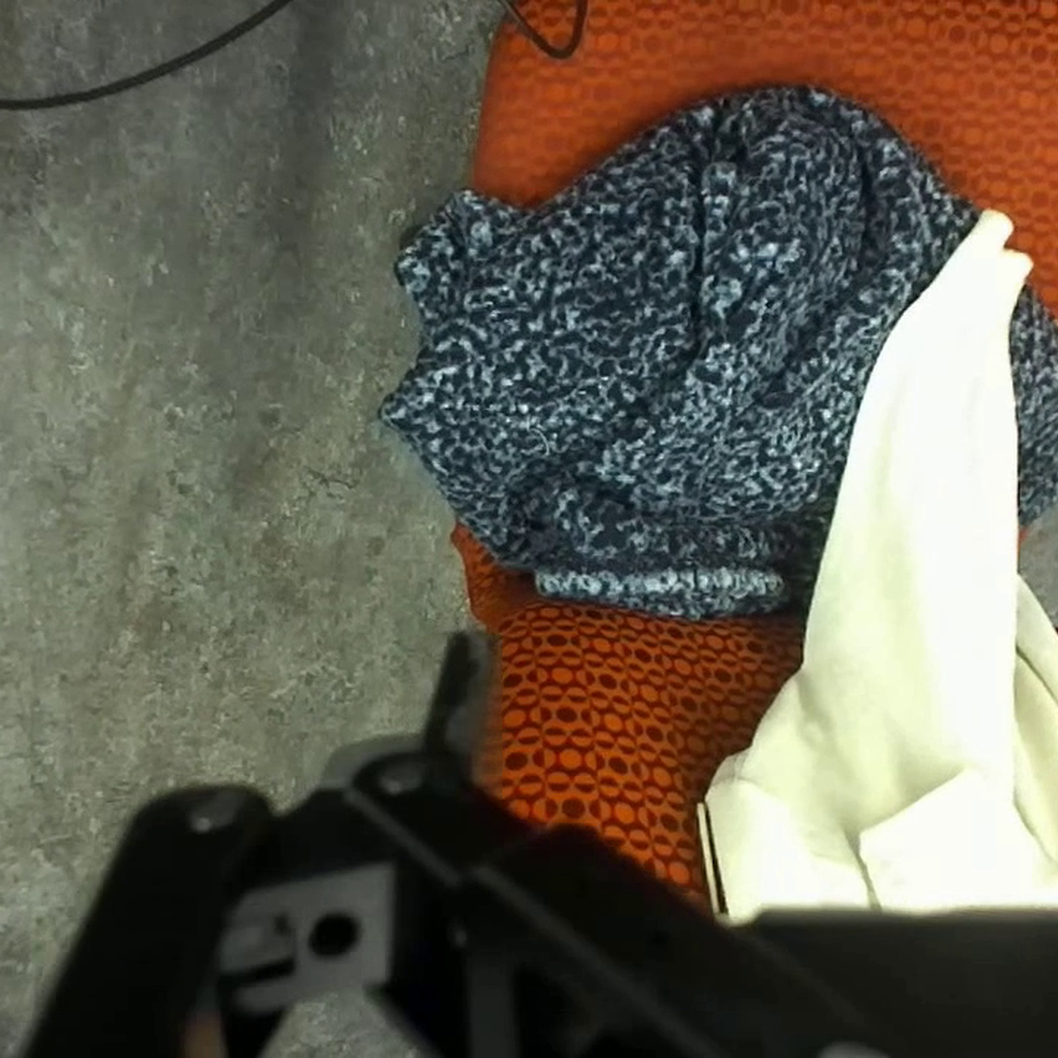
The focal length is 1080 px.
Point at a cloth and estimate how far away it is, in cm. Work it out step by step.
Location: (654, 318)
Endpoints: (536, 581), (751, 93)
Span in pixels = √((751 − 536)² + (581 − 93)²) = 533 px
Real span ≈ 33.3 cm
Distance from the camera = focal length × real span ÷ span in pixels = 1080 × 33.3 ÷ 533 = 67.5 cm
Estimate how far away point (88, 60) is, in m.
1.120
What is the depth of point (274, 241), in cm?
123.6
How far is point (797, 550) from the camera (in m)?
0.756
